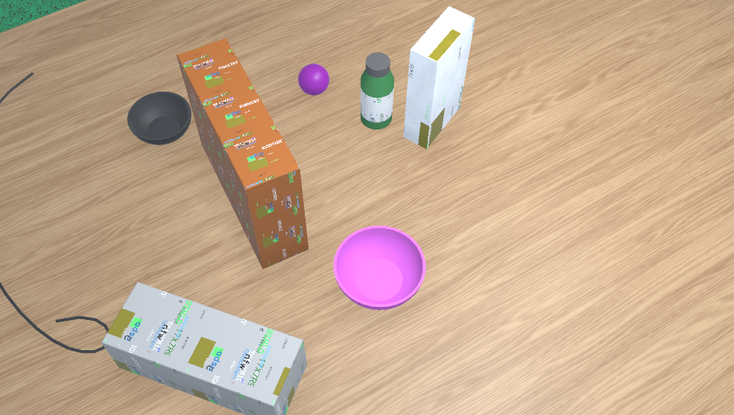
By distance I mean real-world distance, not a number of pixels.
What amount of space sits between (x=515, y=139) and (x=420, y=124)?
13.5 centimetres

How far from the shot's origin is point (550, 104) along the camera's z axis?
1.029 m

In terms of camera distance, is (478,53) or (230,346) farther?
(478,53)

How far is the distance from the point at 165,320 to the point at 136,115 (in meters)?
0.327

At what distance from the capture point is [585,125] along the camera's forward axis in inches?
39.75

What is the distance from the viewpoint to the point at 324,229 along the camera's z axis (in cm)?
91.9

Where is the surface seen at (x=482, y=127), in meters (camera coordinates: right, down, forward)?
(0.152, -0.106, 1.006)

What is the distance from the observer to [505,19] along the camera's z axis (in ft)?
3.662

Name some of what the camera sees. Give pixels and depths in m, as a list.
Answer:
- box (206, 352): 0.759 m
- bottle (376, 92): 0.941 m

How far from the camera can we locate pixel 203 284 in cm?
87.7

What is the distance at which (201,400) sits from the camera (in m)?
0.803

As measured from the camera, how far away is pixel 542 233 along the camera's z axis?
918 millimetres

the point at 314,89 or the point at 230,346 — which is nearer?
the point at 230,346

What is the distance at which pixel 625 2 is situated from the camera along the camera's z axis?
113.9 centimetres

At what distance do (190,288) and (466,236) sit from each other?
0.329 metres

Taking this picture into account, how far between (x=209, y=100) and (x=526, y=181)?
1.329 feet

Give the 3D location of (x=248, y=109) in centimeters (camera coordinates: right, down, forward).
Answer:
(-12.4, -10.4, 80.4)

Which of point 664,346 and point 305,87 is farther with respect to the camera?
point 305,87
